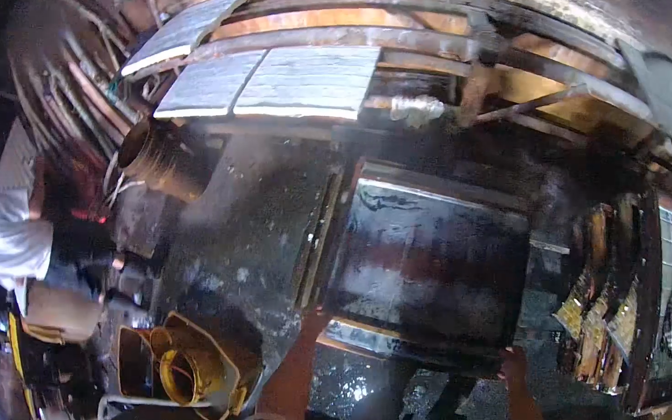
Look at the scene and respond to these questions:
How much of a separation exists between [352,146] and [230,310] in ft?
3.543

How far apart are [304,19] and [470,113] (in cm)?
92.9

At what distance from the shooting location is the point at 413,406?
1046 millimetres

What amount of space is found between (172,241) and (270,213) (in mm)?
749

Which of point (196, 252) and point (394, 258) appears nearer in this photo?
point (394, 258)

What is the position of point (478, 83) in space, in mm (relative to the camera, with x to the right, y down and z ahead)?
(411, -390, 706)

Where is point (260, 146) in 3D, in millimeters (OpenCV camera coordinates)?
(-472, -394, 1675)

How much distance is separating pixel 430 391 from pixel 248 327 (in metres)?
0.974

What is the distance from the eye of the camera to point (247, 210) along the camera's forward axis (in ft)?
5.146

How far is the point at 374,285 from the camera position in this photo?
71.0 cm

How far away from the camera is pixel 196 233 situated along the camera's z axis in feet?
5.233

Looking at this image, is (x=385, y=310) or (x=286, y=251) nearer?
(x=385, y=310)

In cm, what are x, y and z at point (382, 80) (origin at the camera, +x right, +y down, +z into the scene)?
(21.8, -66.2, 131.9)

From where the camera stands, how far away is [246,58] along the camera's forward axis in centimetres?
119.1

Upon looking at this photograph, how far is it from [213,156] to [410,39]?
4.624 ft

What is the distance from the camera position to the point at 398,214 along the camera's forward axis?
30.09 inches

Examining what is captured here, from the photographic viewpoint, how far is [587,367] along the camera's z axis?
0.455 meters

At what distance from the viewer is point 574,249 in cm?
101.4

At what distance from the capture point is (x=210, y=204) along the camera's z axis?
1.629 m

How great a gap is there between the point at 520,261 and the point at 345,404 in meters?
1.084

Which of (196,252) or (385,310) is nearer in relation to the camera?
(385,310)
